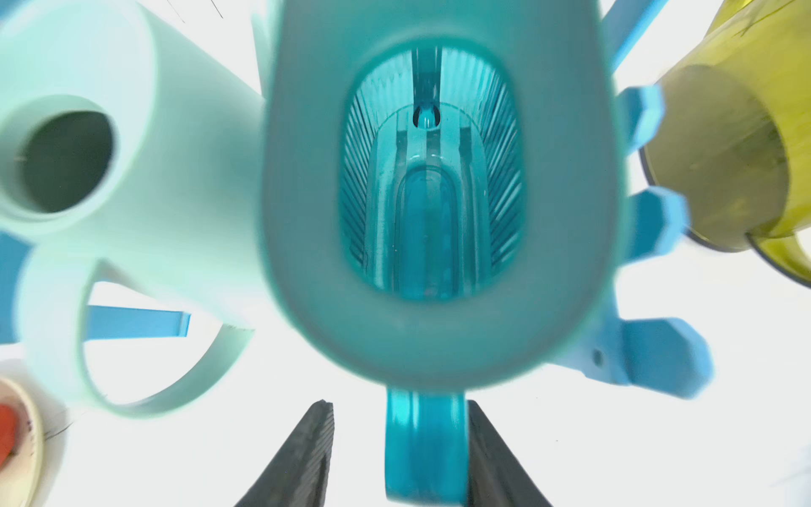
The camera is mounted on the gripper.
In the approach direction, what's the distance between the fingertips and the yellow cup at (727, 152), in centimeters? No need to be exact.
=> About 15 centimeters, forward only.
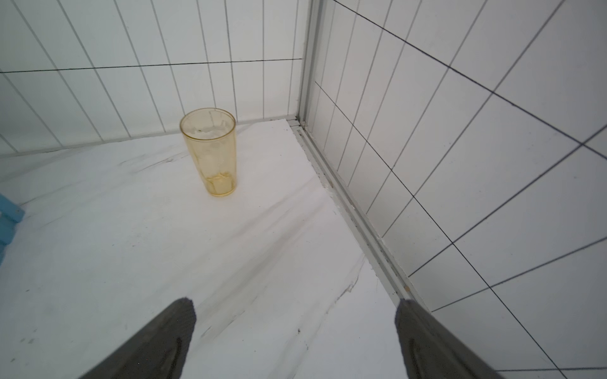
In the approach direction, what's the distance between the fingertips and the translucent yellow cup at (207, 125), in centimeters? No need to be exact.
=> About 31 centimeters, forward only.
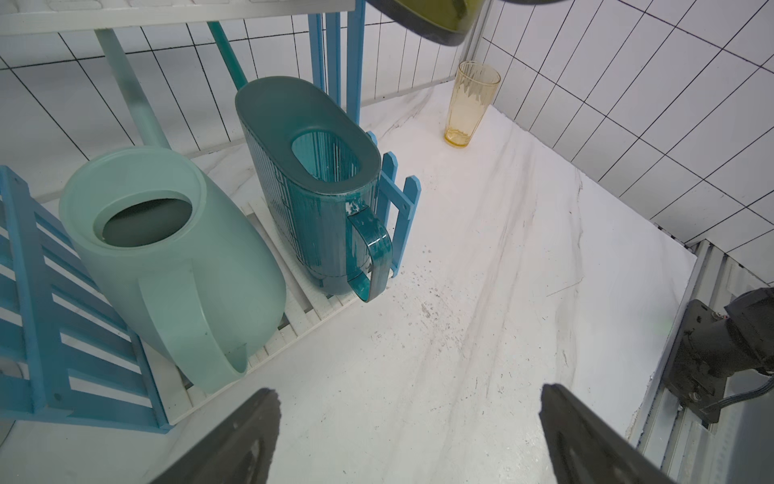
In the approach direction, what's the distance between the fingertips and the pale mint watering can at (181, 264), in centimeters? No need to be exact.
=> About 9 centimeters, forward only.
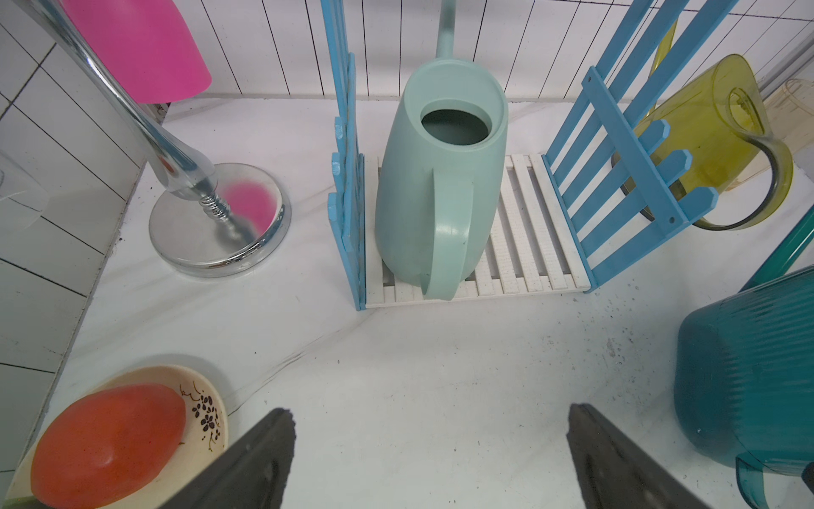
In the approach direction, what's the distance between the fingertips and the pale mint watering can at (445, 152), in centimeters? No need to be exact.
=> About 14 centimeters, forward only.
